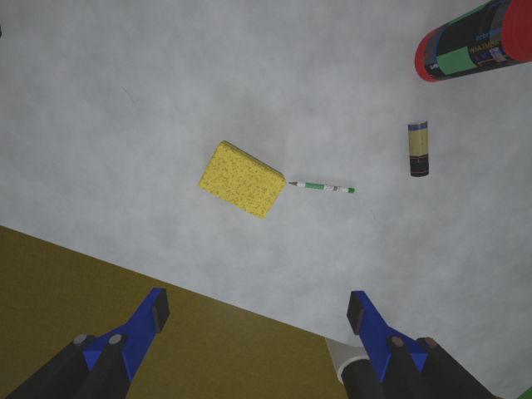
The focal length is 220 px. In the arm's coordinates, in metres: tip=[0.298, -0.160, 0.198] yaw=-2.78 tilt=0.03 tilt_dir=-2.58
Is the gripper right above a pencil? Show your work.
Pencil: pixel (322, 187)
Spot straight below the gripper: (256, 208)
Error right in the image ~ 0.093 m
Error up in the image ~ 0.018 m
Image right, in the arm's axes = (cos(yaw), sin(yaw)) = (cos(-2.78), sin(-2.78)) = (-0.935, -0.354)
Image up, in the arm's axes = (-sin(yaw), cos(yaw)) = (0.354, -0.935)
Move = error right * image right + error up * image up = 0.093 * (-0.935, -0.354) + 0.018 * (0.354, -0.935) = (-0.081, -0.050) m
Target = tip + move = (0.298, -0.160) + (-0.081, -0.050) = (0.217, -0.210) m
Length of the move = sqrt((-0.081)**2 + (-0.050)**2) = 0.095 m
Lined up (within 0.02 m)? 0.095 >= 0.02, so no
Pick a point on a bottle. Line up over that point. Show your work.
Bottle: pixel (477, 41)
Spot straight below the gripper: (256, 208)
Error right in the image ~ 0.191 m
Error up in the image ~ 0.174 m
Image right, in the arm's axes = (cos(yaw), sin(yaw)) = (cos(-2.78), sin(-2.78)) = (-0.935, -0.354)
Image up, in the arm's axes = (-sin(yaw), cos(yaw)) = (0.354, -0.935)
Move = error right * image right + error up * image up = 0.191 * (-0.935, -0.354) + 0.174 * (0.354, -0.935) = (-0.117, -0.230) m
Target = tip + move = (0.298, -0.160) + (-0.117, -0.230) = (0.181, -0.390) m
Length of the move = sqrt((-0.117)**2 + (-0.230)**2) = 0.258 m
Already lined up (within 0.02 m)? 0.258 >= 0.02, so no
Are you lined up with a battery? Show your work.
Battery: pixel (418, 148)
Spot straight below the gripper: (256, 208)
Error right in the image ~ 0.207 m
Error up in the image ~ 0.076 m
Image right, in the arm's axes = (cos(yaw), sin(yaw)) = (cos(-2.78), sin(-2.78)) = (-0.935, -0.354)
Image up, in the arm's axes = (-sin(yaw), cos(yaw)) = (0.354, -0.935)
Move = error right * image right + error up * image up = 0.207 * (-0.935, -0.354) + 0.076 * (0.354, -0.935) = (-0.167, -0.144) m
Target = tip + move = (0.298, -0.160) + (-0.167, -0.144) = (0.131, -0.304) m
Length of the move = sqrt((-0.167)**2 + (-0.144)**2) = 0.221 m
Lined up (within 0.02 m)? 0.221 >= 0.02, so no
